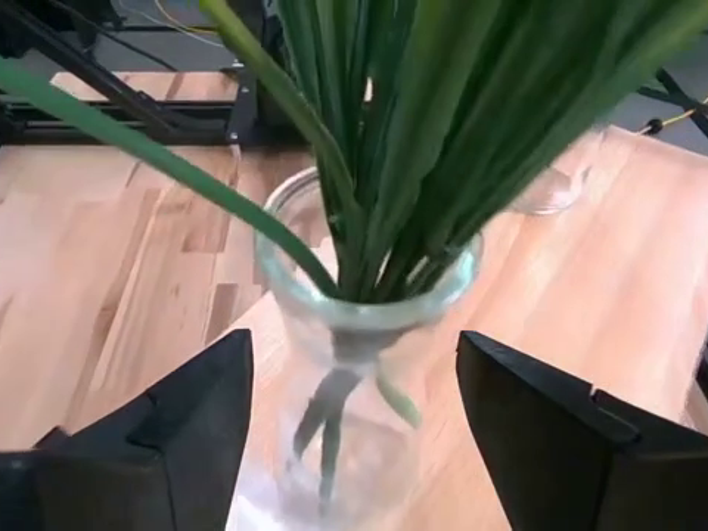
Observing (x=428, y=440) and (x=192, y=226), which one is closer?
(x=428, y=440)

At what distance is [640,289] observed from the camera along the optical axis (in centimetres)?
27.0

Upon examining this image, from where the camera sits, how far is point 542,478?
75mm

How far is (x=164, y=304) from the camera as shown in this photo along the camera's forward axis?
427 mm

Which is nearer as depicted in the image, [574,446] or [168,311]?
[574,446]

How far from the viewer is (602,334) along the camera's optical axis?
0.25 m

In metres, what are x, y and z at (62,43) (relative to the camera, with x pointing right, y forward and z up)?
(-0.315, 0.488, 0.240)

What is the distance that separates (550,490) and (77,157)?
2.104ft

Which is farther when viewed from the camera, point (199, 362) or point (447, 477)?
point (447, 477)

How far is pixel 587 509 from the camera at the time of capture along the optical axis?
6.6cm

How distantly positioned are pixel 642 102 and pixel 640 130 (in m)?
0.23

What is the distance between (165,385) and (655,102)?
2.70 meters

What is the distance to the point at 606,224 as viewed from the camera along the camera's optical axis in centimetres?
30.1

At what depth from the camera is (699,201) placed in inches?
12.56

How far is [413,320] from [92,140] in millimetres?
620

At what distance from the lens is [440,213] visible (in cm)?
8.0

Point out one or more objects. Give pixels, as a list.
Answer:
- blue-flower vase [360, 369]

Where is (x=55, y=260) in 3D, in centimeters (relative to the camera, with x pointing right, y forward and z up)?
(-30.1, 45.5, 0.5)
